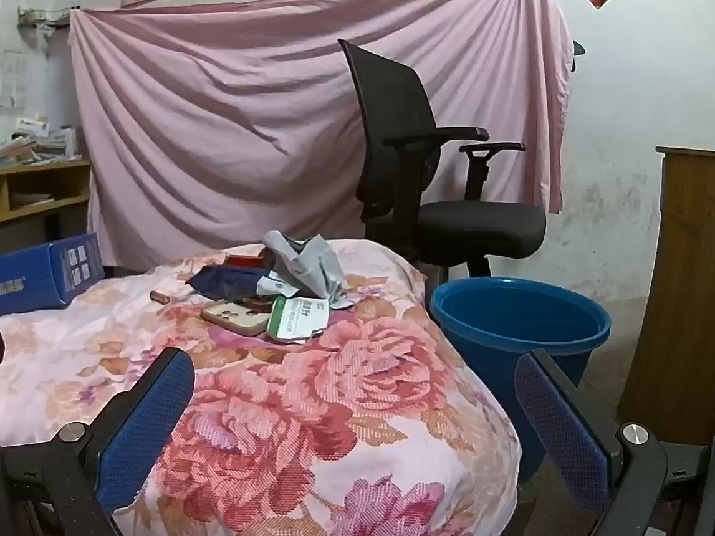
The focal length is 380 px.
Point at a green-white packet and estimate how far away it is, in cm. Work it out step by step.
Position in the image: (302, 320)
Edges: (268, 319), (327, 321)
Span in the image = sqrt((327 - 268)^2 + (321 - 319)^2) = 59 px
Actual span: about 5.1 cm
Distance = focal length * actual span / span in the image = 380 * 5.1 / 59 = 32.8 cm
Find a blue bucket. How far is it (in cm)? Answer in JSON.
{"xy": [520, 329], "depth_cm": 59.4}
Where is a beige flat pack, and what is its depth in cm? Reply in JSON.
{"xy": [236, 318], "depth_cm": 35.4}
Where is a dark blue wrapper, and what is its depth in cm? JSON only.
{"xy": [227, 282], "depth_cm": 39.2}
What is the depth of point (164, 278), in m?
0.479
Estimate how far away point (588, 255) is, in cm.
145.6
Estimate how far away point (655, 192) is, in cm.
140.2
